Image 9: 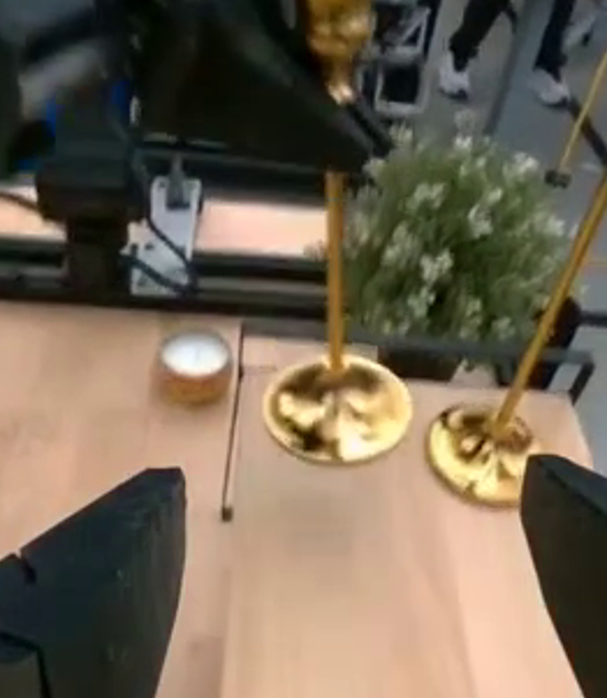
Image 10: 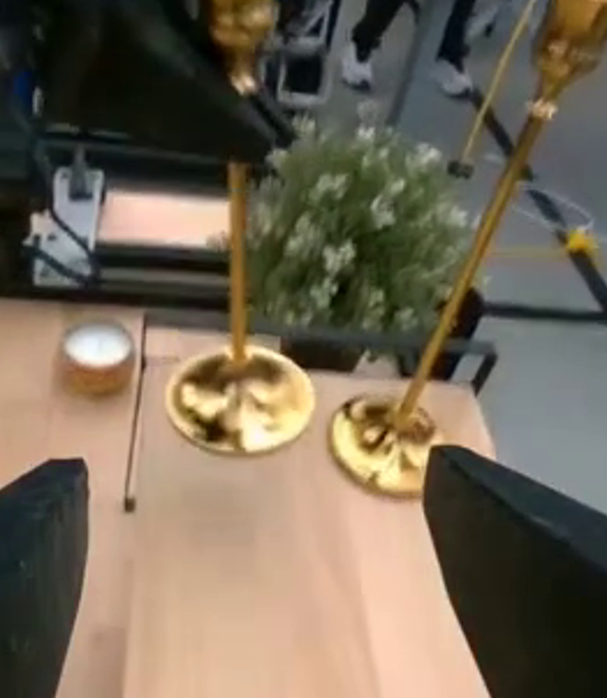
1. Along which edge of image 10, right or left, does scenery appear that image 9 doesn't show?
right
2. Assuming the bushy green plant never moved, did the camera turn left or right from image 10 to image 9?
left
